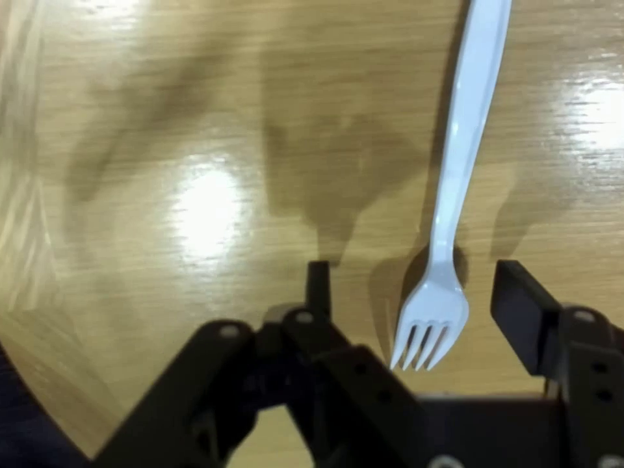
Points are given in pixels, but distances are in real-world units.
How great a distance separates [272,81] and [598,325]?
0.379 feet

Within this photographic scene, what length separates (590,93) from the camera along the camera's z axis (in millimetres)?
158

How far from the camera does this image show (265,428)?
0.217 meters

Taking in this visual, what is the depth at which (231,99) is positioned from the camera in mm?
154

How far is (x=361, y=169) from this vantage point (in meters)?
0.166

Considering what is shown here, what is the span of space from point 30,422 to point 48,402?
960 mm

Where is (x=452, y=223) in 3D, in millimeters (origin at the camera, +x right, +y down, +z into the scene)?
(51, -4, 172)

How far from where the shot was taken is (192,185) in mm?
167

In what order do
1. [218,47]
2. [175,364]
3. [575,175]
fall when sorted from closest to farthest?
[175,364]
[218,47]
[575,175]

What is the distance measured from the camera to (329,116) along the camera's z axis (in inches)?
6.20

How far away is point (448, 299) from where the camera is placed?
0.178m

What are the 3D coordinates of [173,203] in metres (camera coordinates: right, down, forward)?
(-0.048, -0.011, 0.169)

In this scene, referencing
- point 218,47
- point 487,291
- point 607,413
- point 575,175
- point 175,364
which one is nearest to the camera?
point 607,413

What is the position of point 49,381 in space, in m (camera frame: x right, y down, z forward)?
(-0.110, 0.062, 0.203)

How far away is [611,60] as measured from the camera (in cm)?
15.3

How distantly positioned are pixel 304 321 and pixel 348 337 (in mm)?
82

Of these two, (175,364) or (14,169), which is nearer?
(175,364)

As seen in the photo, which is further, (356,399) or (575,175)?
(575,175)

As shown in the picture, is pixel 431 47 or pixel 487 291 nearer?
pixel 431 47

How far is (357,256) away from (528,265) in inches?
2.71

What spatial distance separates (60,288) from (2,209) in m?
0.035

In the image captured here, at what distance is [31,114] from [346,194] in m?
0.106

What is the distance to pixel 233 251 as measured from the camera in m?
0.179
